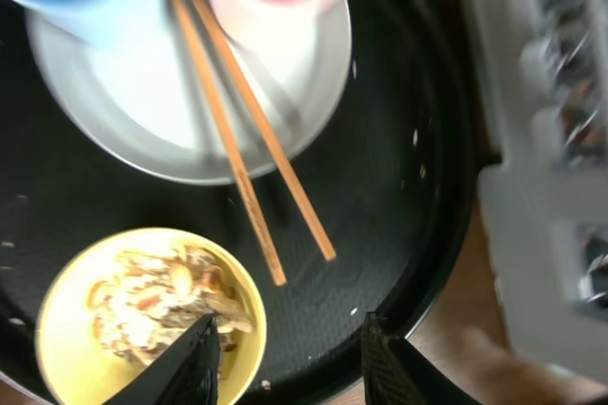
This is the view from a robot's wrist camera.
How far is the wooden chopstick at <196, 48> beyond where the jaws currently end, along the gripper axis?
Around 17.2 cm.
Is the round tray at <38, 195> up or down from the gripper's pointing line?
Down.
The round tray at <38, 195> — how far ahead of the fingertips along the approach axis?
Around 13.8 cm.
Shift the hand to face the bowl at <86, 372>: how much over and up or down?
Left: 11.9 cm and down: 10.7 cm.
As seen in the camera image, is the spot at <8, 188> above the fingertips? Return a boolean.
True.
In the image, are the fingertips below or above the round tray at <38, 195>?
Below.
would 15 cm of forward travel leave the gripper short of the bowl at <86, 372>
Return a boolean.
False
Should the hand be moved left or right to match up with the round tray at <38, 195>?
Left.
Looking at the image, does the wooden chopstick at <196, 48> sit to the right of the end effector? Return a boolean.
False
